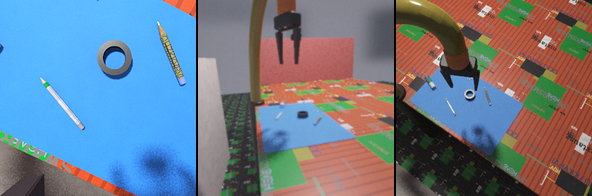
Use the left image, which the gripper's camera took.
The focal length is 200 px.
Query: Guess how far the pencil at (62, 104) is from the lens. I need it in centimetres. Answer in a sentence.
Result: The pencil at (62, 104) appears at a camera distance of 30.6 cm.
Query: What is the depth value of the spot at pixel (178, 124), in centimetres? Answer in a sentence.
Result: The spot at pixel (178, 124) has a depth from the camera of 30.3 cm.
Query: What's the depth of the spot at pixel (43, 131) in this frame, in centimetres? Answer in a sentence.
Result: Judging by eye, the spot at pixel (43, 131) is 32.1 cm from the camera.
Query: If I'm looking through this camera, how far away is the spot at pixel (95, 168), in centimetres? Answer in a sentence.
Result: From the viewpoint of this photo, the spot at pixel (95, 168) is 32.1 cm away.
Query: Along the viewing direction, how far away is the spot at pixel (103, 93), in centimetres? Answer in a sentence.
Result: The camera is separated from the spot at pixel (103, 93) by 30.6 cm.
